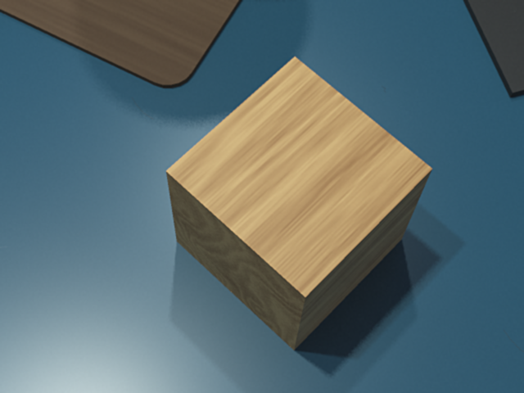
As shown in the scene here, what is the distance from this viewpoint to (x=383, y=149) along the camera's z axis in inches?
11.17

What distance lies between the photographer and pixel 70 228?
1.087 ft

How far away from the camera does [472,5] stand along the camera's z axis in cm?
37.1

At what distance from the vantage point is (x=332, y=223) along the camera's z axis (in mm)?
273

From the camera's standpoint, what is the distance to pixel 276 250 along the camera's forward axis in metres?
0.269

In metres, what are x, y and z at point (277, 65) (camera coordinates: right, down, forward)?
(0.006, -0.051, 0.362)

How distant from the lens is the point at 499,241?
333 millimetres

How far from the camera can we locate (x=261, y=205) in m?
0.275

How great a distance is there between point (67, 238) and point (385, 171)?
4.65 inches

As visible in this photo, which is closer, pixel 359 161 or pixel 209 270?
pixel 359 161

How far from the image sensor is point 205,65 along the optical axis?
14.19 inches

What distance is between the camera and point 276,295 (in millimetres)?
285

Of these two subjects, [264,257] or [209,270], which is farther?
[209,270]

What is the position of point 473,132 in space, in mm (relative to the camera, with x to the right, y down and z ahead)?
(79, -24, 352)

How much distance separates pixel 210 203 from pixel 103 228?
0.071 m

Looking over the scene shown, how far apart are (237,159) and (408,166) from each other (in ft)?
0.169

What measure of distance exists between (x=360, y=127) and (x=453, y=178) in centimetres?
7.1

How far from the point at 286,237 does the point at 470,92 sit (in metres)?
0.125

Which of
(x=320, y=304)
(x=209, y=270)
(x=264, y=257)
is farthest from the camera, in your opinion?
(x=209, y=270)

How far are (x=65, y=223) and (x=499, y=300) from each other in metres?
0.154

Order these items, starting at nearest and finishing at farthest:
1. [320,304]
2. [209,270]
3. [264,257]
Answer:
[264,257], [320,304], [209,270]

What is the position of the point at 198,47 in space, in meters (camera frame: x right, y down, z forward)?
(-0.024, -0.057, 0.361)

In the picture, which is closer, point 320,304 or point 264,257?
point 264,257
